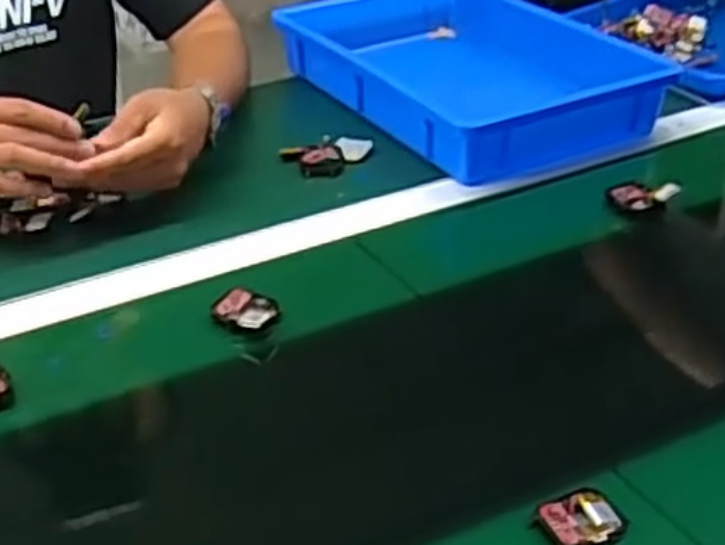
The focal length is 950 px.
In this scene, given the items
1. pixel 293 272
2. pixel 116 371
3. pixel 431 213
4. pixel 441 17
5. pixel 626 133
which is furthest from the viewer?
pixel 441 17

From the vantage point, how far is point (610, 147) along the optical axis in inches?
35.32

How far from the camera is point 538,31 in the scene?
106.5 centimetres

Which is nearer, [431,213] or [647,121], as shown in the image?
[431,213]

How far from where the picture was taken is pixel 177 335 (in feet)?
2.18

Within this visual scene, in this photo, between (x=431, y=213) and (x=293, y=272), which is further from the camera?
(x=431, y=213)

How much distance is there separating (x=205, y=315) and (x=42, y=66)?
0.43 meters

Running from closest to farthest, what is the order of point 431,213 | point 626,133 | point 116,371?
point 116,371 < point 431,213 < point 626,133

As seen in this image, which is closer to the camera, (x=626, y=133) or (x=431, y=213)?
(x=431, y=213)

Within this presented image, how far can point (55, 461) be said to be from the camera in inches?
44.99

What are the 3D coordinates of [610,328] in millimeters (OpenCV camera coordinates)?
(363, 85, 1412)

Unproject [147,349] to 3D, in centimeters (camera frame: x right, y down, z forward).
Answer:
(-15.0, 5.4, 65.3)

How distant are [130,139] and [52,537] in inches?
24.32

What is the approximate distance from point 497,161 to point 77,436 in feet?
2.12

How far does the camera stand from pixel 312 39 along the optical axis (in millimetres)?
995

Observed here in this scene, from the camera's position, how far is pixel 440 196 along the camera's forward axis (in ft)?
2.71

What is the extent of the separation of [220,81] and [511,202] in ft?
1.05

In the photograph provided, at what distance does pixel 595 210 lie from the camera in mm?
806

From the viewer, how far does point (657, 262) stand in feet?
5.03

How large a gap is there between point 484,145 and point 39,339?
397 millimetres

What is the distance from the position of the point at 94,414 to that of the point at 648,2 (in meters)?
0.81

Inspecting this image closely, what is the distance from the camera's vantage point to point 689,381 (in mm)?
1325

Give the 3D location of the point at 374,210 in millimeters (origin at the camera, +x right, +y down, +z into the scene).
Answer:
(9, -49, 796)
